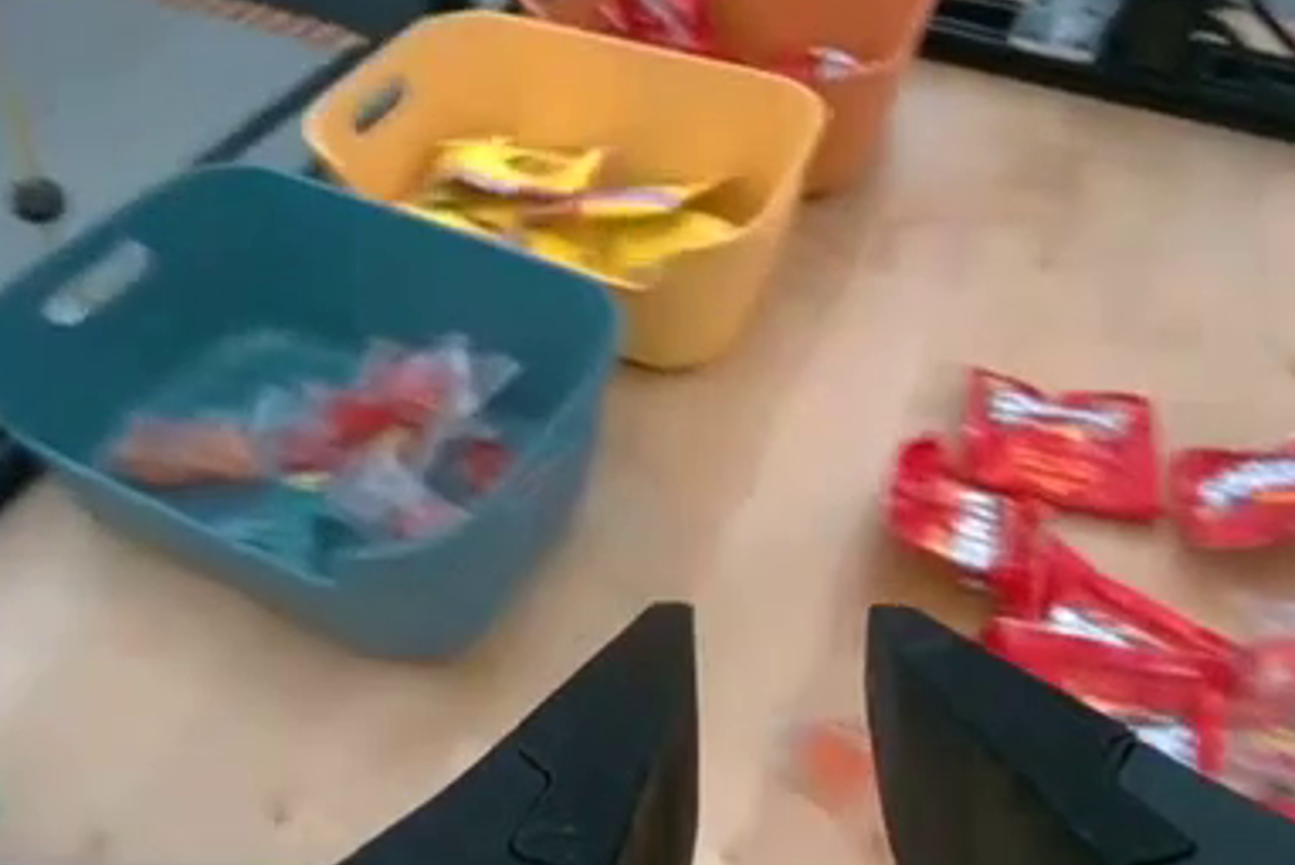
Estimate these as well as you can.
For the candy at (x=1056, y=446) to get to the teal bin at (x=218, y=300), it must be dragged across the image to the left.
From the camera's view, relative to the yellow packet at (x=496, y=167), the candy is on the right.
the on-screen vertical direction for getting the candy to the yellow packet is up
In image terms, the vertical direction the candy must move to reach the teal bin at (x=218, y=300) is up.
